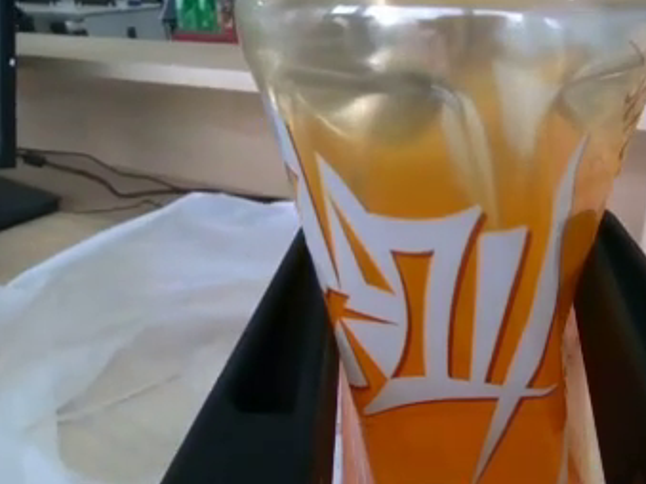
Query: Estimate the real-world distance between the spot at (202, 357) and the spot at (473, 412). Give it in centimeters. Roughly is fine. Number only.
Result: 38
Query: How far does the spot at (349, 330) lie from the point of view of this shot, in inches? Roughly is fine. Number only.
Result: 4
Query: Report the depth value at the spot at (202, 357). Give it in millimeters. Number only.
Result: 459
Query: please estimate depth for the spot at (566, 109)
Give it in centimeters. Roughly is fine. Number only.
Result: 8
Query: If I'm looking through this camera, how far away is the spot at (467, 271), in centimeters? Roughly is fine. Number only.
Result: 9
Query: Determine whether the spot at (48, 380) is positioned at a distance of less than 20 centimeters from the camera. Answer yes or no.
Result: no
